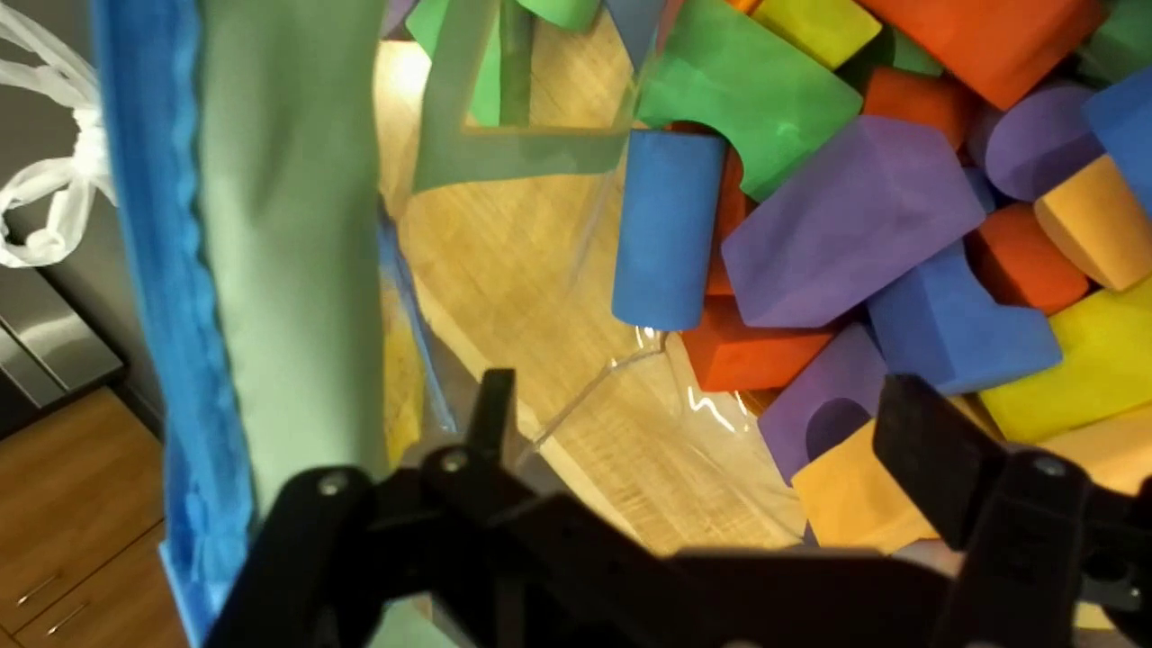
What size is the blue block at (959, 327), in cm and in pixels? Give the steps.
True span: about 4.6 cm
Opposite edges: (926, 261), (989, 387)
Span in pixels = sqrt((989 - 926)^2 + (387 - 261)^2) = 141 px
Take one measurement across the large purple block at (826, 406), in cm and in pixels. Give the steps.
True span: about 3.4 cm
Opposite edges: (800, 374), (849, 435)
Span in pixels = sqrt((849 - 800)^2 + (435 - 374)^2) = 78 px
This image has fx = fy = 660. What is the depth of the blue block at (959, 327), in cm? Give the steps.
Depth = focal length * true span / span in pixels = 660 * 4.6 / 141 = 21.5 cm
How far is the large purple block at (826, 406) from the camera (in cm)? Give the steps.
Depth = focal length * true span / span in pixels = 660 * 3.4 / 78 = 28.8 cm
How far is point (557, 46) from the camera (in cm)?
32.7
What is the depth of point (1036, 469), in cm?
11.4
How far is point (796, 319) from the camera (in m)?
0.25
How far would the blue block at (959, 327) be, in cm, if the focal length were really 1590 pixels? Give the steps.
Depth = focal length * true span / span in pixels = 1590 * 4.6 / 141 = 51.9 cm
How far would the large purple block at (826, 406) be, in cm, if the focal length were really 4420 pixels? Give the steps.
Depth = focal length * true span / span in pixels = 4420 * 3.4 / 78 = 192.7 cm
